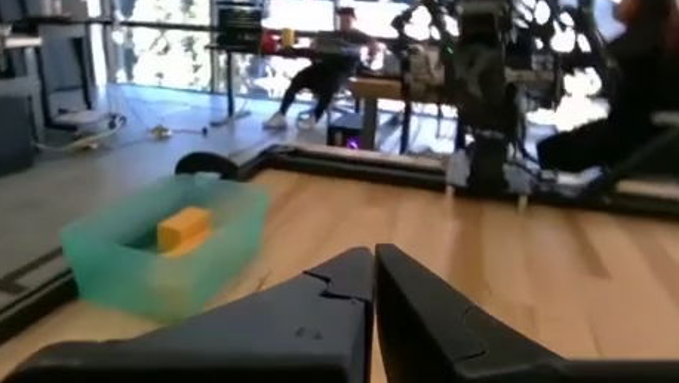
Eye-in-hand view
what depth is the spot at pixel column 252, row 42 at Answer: Roughly 438.0 cm.
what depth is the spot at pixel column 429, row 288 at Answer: Roughly 8.1 cm.
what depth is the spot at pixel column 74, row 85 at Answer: Roughly 405.2 cm.
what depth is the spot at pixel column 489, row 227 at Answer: Roughly 63.9 cm.
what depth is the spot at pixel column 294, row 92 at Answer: Roughly 446.1 cm.
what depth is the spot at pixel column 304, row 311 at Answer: Roughly 7.1 cm.
